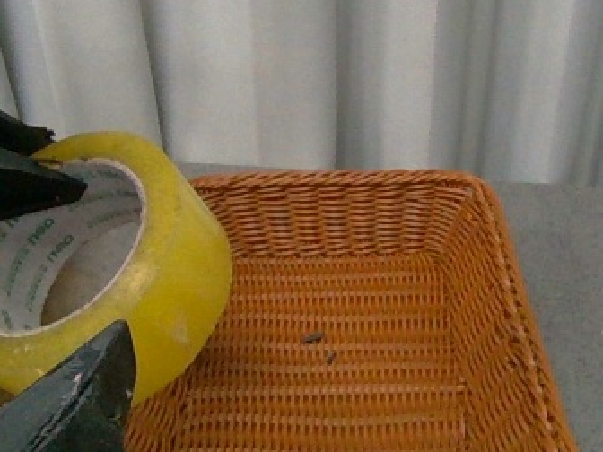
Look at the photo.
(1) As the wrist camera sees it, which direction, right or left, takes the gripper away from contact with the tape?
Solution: right
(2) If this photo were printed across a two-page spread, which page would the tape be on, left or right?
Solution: left
